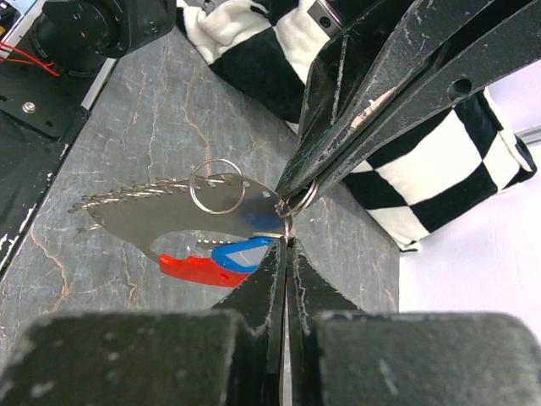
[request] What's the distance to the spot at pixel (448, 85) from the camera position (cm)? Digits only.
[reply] 13.2
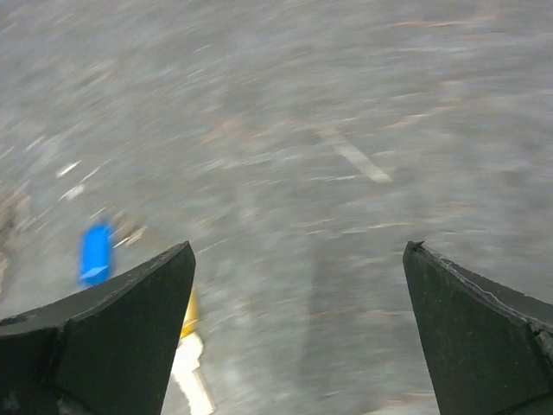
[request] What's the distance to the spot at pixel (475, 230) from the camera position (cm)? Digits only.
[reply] 23.9
